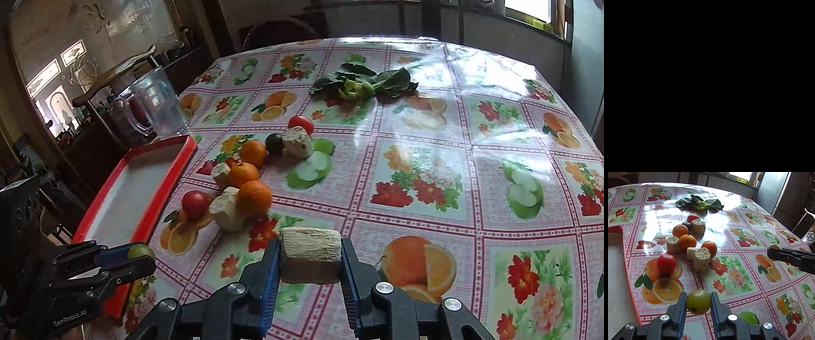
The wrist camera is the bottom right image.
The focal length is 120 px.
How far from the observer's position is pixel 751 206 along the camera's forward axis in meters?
0.558

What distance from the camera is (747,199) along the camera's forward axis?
62.9 cm

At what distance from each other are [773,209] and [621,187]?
5.272ft

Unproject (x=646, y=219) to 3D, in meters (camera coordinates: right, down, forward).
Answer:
(-0.179, -0.108, 0.284)

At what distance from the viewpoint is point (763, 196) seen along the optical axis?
4.936 feet

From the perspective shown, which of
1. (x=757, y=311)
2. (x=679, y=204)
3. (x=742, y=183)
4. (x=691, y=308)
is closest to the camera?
(x=691, y=308)

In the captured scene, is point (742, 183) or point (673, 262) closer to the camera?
point (673, 262)

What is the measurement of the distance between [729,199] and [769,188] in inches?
52.94

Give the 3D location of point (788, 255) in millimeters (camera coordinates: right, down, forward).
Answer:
(120, -3, 154)

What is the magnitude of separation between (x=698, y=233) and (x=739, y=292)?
172 millimetres

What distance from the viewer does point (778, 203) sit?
1.235 meters

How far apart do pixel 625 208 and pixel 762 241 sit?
0.470m

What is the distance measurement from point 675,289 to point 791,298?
26.3cm

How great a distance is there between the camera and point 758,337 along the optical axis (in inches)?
2.45

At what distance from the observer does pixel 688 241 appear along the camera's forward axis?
0.219 m

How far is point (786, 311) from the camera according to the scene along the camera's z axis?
0.191m

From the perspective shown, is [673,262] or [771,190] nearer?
[673,262]

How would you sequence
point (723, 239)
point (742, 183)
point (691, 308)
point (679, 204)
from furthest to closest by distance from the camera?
point (742, 183) → point (679, 204) → point (723, 239) → point (691, 308)

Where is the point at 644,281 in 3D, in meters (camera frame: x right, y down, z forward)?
(-0.103, 0.039, 0.159)

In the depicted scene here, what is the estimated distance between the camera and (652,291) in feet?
0.500

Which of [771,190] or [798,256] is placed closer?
[798,256]

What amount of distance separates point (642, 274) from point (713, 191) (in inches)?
20.54

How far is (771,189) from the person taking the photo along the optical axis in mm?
1314
